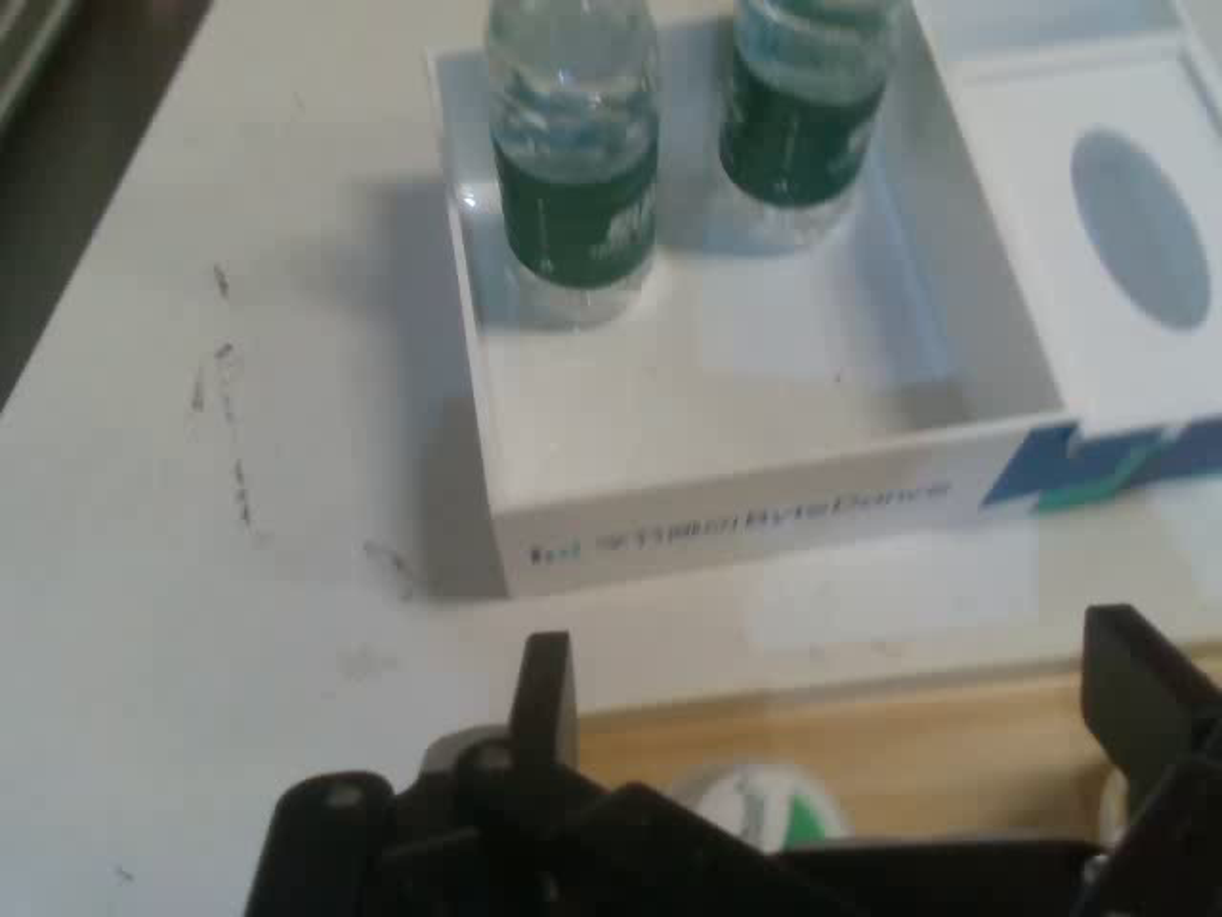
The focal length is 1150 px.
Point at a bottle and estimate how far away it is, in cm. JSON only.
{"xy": [569, 62], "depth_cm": 36.6}
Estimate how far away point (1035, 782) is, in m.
0.40
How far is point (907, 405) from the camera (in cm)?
46.9
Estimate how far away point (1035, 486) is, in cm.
42.5
